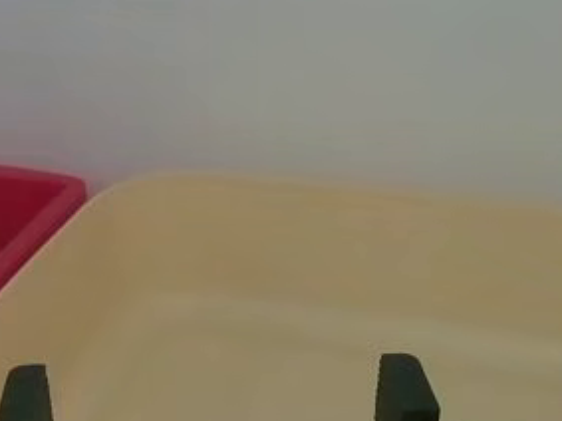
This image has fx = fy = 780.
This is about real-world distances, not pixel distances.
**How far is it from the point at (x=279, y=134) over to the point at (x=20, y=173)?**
5.6 in.

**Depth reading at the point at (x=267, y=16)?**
14.5 in.

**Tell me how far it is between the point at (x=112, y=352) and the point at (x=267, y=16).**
6.9 in.

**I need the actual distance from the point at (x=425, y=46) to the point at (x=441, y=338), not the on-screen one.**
5.3 in.

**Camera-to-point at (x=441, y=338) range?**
15.0 in.

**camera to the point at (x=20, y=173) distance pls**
16.2 in.

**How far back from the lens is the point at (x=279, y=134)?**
15.4 in.

